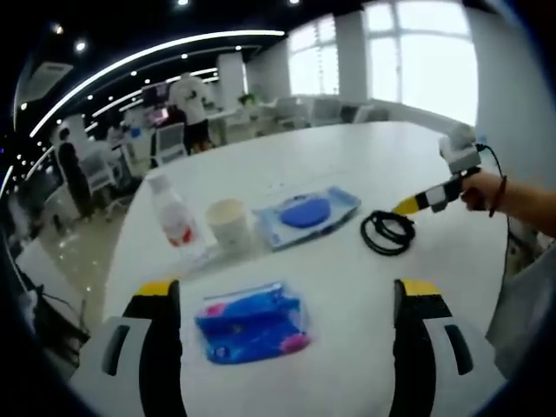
The camera depth at the surface at column 431, row 212 is 35.2 centimetres.
The surface at column 330, row 64 appears at a camera distance of 263.4 centimetres.
The z-distance from the camera to the surface at column 319, row 140 is 87.3 centimetres.
The surface at column 190, row 60 has a depth from the camera of 361.6 centimetres.
The distance from the camera to the surface at column 303, row 248 is 31.6 centimetres.
In camera coordinates, the surface at column 278, row 94 has a depth of 445.9 centimetres.
From the viewpoint of this photo, the surface at column 312, row 342 is 17.9 centimetres away.
The vector from the surface at column 303, row 248 to the surface at column 330, row 64 has a length of 361.9 centimetres.
